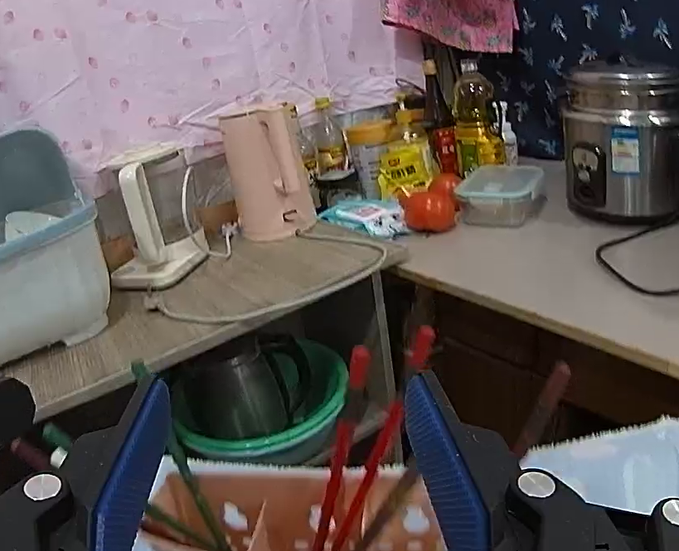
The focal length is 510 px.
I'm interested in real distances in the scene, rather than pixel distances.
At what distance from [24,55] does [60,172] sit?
24.0 centimetres

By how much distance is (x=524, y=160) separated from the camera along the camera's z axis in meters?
1.271

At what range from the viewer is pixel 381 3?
1.027 meters

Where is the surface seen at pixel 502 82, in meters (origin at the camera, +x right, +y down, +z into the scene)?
(0.433, -0.494, 1.226)

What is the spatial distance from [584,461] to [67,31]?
972 millimetres

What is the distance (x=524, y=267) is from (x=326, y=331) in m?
0.423

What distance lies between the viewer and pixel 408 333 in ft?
3.282

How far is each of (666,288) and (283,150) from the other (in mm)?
645

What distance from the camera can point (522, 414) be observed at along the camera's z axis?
868 millimetres

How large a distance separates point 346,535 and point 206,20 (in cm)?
94.3

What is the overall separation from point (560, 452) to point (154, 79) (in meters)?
0.884

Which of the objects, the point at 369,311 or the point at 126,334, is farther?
the point at 369,311

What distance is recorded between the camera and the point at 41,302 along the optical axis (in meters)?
0.613

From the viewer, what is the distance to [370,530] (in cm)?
22.5

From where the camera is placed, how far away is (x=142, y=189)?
2.498 feet

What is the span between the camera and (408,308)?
0.985 meters

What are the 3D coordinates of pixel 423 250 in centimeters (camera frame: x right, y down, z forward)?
(14.1, -4.1, 85.6)

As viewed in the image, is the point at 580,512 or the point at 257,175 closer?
the point at 580,512

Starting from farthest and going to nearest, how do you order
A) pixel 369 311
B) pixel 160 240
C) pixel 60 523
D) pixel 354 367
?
pixel 369 311 > pixel 160 240 > pixel 354 367 > pixel 60 523

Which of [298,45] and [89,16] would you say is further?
[298,45]

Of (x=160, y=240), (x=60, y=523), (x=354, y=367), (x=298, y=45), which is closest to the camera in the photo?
(x=60, y=523)

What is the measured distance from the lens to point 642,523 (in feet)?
0.236

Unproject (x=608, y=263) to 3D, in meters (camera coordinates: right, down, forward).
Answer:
(0.400, -0.015, 0.688)
